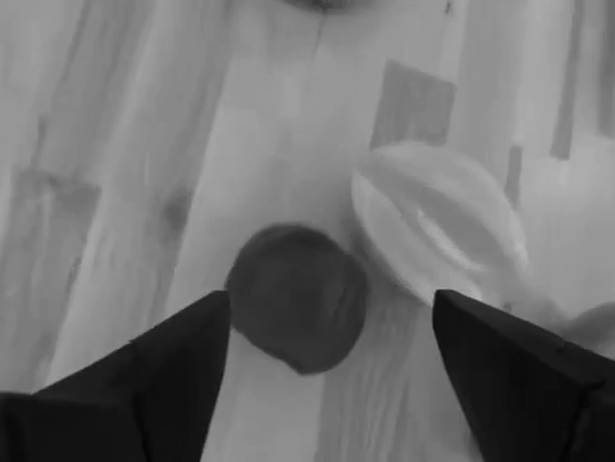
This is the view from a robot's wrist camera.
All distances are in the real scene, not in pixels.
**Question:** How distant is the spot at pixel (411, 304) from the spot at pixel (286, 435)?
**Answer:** about 0.096m

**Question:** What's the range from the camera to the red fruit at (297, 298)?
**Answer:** about 0.162m

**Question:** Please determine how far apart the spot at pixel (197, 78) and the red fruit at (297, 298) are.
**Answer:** about 0.133m

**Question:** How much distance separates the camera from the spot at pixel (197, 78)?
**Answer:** about 0.219m

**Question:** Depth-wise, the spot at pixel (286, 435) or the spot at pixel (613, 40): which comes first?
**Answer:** the spot at pixel (286, 435)

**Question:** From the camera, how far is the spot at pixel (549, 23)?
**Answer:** about 0.280m

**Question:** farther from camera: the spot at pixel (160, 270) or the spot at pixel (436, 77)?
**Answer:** the spot at pixel (436, 77)

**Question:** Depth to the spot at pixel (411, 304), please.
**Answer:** about 0.232m

